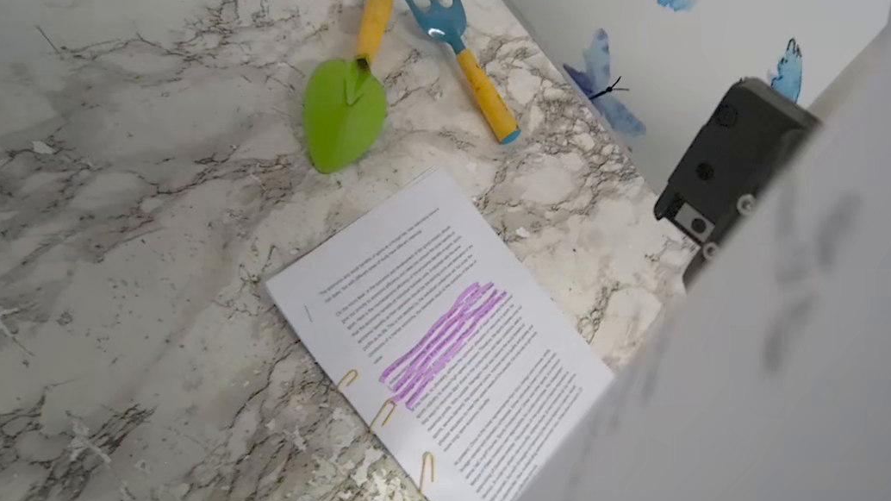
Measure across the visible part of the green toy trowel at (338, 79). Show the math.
Physical size ≈ 6.0 cm
Endpoints: (310, 78), (379, 82)
Apparent size = sqrt((379 - 310)^2 + (82 - 78)^2) = 69 px
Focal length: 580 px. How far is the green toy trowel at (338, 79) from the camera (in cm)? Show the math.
Distance from the camera = focal length * physical size / apparent size = 580 * 6.0 / 69 = 50.4 cm
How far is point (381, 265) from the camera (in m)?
0.48
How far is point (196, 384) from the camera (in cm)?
37.8
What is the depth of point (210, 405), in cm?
37.8
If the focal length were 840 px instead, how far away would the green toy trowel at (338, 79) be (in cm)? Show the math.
Distance from the camera = focal length * physical size / apparent size = 840 * 6.0 / 69 = 73.0 cm
